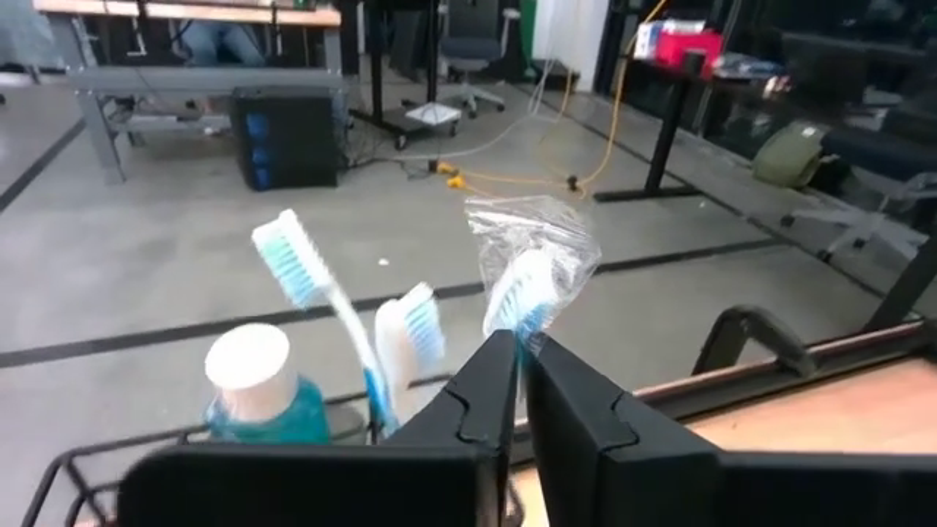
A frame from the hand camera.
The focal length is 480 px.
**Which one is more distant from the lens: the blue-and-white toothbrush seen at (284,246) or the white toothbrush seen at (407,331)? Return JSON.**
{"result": "blue-and-white toothbrush"}

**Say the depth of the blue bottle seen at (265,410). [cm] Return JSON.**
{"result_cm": 14.3}

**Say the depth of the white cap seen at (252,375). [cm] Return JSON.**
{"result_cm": 13.7}

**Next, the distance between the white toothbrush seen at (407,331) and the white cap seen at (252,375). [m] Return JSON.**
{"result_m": 0.052}

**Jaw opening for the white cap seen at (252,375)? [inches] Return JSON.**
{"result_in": 0.8}

